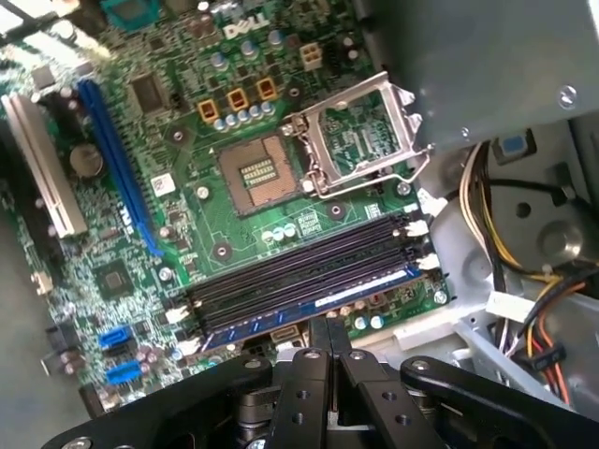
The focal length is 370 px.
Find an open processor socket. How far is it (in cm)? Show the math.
Position in the image: (255, 173)
Edge pixels: (246, 142), (270, 206)
Apparent span = sqrt((270 - 246)^2 + (206 - 142)^2) = 68 px
Physical span ≈ 4.1 cm
Distance = focal length * physical span / apparent span = 370 * 4.1 / 68 = 22.3 cm
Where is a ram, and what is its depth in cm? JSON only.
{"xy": [323, 297], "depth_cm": 21.7}
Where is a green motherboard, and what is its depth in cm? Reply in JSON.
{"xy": [187, 187], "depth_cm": 22.8}
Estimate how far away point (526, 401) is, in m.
0.088
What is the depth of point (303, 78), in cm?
22.0
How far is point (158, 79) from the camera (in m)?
0.221
